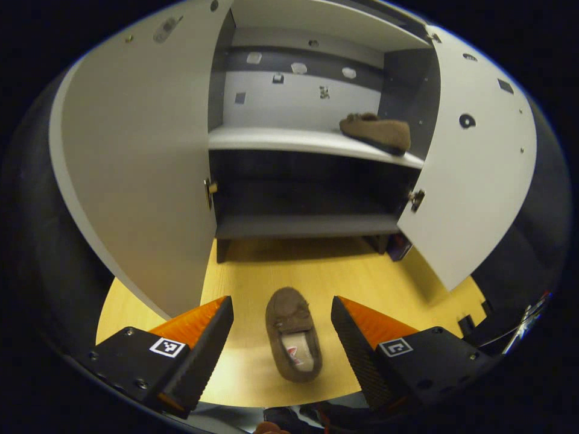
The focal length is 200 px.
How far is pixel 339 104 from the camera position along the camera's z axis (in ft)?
1.680

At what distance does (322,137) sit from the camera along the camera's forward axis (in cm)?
40.5

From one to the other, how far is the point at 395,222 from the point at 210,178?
49.2cm

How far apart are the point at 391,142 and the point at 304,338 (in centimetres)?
47.1

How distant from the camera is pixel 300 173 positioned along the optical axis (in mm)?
673

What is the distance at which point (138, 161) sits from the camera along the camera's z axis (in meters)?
0.115

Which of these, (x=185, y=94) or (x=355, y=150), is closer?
(x=185, y=94)

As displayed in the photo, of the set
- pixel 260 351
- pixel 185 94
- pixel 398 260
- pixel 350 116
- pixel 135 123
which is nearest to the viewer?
pixel 135 123

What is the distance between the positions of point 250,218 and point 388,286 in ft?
1.406

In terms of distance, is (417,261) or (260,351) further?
(417,261)

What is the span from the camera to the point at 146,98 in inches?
3.71

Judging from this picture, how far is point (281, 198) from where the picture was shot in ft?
1.804

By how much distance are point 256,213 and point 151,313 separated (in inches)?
15.97

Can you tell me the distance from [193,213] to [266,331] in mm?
304

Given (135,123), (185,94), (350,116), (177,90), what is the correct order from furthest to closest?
(350,116) → (185,94) → (177,90) → (135,123)

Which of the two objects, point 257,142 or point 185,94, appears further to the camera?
point 257,142

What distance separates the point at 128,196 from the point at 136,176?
21 mm

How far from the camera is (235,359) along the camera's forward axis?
267 mm

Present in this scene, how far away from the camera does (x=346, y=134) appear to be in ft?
1.522

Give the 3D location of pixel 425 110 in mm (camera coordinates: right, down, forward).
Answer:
(350, -308, 323)

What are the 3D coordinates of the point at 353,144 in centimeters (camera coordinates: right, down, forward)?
(14.0, -18.0, 37.9)

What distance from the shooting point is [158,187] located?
6.14 inches

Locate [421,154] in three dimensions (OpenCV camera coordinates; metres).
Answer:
(0.338, -0.183, 0.385)
